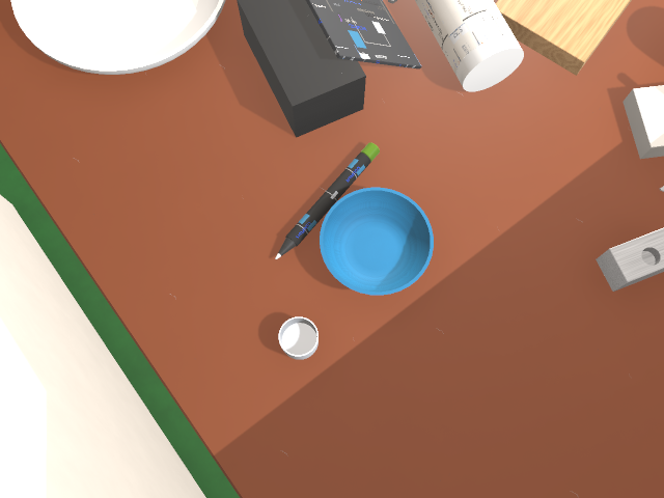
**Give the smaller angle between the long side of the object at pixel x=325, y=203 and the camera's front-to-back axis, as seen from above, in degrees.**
About 40 degrees.

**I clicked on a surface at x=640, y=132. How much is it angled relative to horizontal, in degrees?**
About 89 degrees.

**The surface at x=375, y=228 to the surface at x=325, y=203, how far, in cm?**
About 5 cm.

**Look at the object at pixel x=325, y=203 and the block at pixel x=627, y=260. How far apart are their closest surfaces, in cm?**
About 23 cm.

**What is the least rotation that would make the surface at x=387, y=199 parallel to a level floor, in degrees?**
About 60 degrees.

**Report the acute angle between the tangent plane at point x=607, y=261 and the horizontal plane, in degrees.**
About 90 degrees.

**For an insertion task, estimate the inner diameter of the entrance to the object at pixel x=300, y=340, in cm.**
About 3 cm.

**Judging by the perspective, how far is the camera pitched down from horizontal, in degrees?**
About 72 degrees.

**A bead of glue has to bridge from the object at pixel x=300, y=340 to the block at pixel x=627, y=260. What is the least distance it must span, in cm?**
About 27 cm.

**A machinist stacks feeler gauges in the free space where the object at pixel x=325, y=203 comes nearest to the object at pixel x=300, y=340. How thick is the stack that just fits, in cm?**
About 6 cm.

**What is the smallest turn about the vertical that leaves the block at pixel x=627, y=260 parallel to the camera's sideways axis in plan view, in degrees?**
About 21 degrees.

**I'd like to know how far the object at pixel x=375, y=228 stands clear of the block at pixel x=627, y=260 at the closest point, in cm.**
About 15 cm.

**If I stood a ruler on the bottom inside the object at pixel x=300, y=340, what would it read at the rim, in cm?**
About 2 cm.

